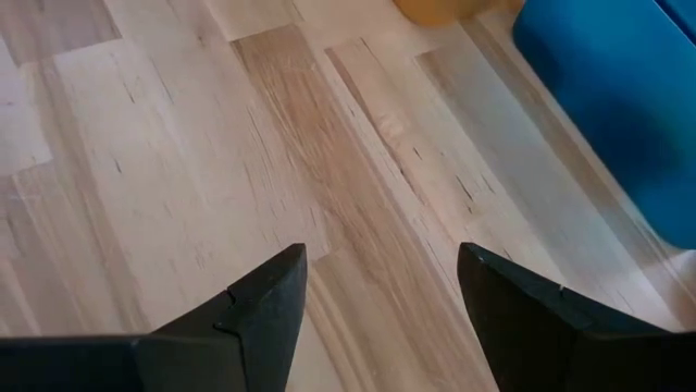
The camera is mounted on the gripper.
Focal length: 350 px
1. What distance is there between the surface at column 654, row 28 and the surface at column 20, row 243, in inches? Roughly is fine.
Approx. 11in
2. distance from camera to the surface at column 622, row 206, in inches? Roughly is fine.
Approx. 8in
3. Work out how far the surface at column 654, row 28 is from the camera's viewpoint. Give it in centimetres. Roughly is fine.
Approx. 16cm
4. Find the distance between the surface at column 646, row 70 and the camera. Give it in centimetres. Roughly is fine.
Approx. 17cm
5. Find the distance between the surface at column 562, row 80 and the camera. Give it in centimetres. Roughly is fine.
Approx. 21cm
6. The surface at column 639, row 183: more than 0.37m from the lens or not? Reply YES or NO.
NO
